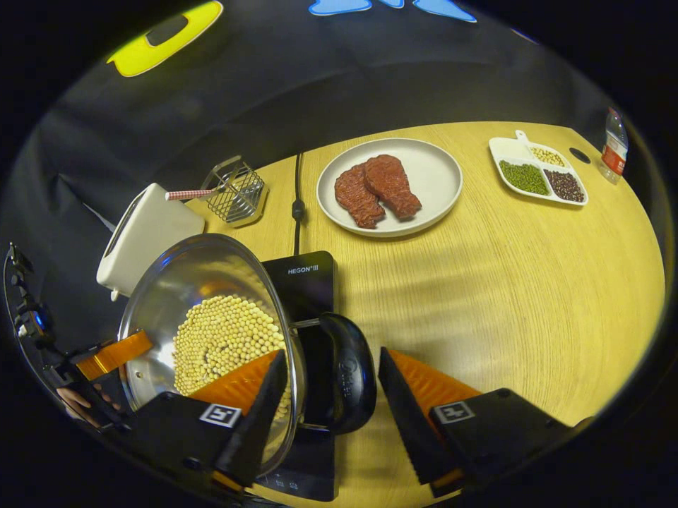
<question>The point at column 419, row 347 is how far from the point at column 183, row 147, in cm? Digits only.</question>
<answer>63.5</answer>
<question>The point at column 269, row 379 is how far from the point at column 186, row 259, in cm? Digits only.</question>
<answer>17.5</answer>
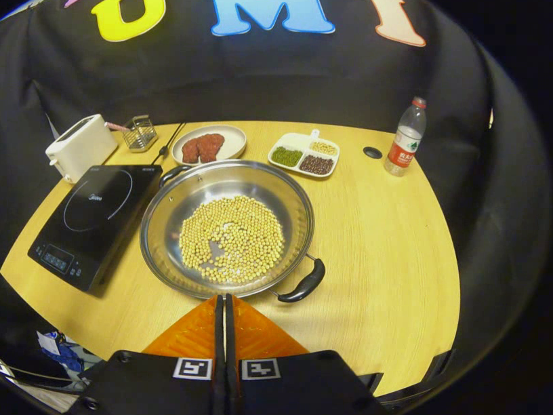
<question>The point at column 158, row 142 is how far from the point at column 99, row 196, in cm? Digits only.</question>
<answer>32.2</answer>
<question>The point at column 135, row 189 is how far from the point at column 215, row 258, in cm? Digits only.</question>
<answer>23.8</answer>
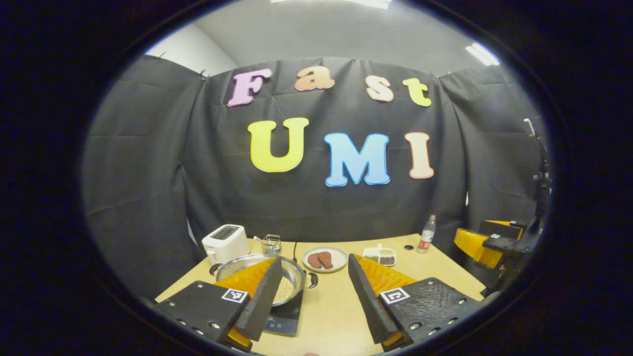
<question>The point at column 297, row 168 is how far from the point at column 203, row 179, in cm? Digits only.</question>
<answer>65.2</answer>
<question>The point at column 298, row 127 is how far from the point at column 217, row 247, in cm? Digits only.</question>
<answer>79.4</answer>
